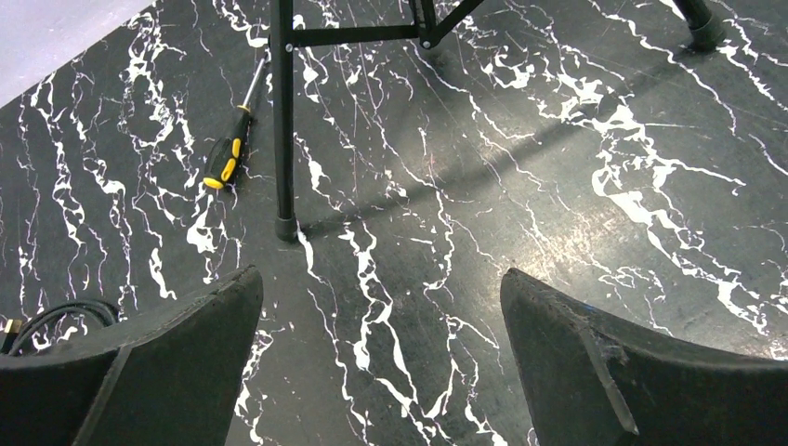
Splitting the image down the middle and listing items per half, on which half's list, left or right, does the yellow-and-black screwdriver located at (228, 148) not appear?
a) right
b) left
a
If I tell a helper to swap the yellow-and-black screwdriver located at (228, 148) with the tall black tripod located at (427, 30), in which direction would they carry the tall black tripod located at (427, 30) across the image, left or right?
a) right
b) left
b
